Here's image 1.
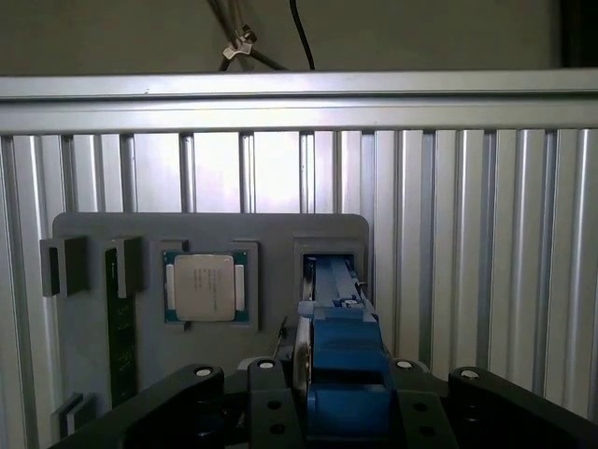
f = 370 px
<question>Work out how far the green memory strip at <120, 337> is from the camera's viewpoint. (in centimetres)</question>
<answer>Approx. 22.6 centimetres.</answer>
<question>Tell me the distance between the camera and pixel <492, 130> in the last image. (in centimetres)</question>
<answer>Approx. 24.2 centimetres.</answer>
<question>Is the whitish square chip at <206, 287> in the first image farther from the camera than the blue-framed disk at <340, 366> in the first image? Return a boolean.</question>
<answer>True</answer>
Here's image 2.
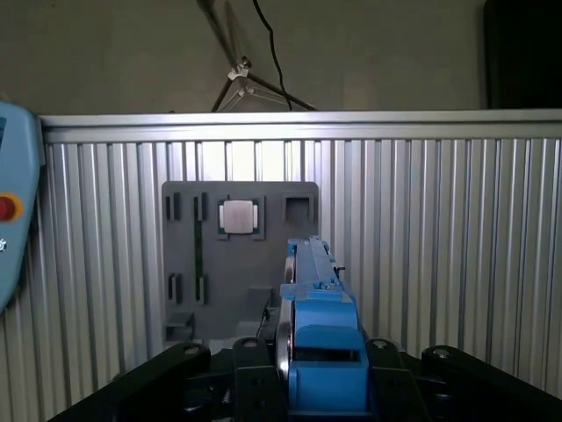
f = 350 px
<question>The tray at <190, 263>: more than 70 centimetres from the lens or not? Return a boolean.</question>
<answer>False</answer>
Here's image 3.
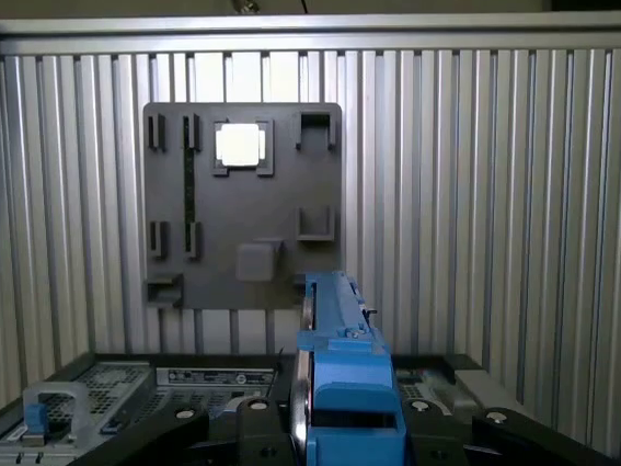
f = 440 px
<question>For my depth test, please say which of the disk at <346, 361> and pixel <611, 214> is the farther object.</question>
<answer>Pixel <611, 214>.</answer>
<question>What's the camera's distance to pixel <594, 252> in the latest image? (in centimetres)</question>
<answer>Approx. 47.2 centimetres.</answer>
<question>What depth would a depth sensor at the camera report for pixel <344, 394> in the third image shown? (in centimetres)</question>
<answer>Approx. 10.4 centimetres.</answer>
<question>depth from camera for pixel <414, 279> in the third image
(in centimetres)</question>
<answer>Approx. 46.7 centimetres.</answer>
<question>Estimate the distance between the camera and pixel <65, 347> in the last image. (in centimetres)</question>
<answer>Approx. 45.9 centimetres.</answer>
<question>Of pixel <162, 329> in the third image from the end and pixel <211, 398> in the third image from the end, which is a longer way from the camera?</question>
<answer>Pixel <162, 329> in the third image from the end.</answer>
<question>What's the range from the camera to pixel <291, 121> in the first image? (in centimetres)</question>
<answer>Approx. 23.9 centimetres.</answer>
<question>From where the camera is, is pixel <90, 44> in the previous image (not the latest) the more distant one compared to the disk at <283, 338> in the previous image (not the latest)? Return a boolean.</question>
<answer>True</answer>
